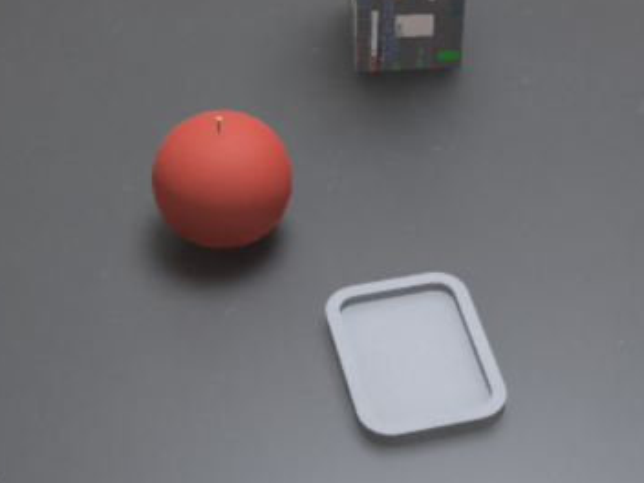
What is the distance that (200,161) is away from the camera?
1017 millimetres

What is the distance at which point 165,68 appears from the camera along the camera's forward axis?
46.64 inches

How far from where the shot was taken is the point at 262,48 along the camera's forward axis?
1.20 m

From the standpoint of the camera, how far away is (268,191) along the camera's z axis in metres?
1.02

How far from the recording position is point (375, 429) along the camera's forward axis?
0.96 meters

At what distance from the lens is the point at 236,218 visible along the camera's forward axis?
1.02 metres

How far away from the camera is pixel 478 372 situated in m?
0.99
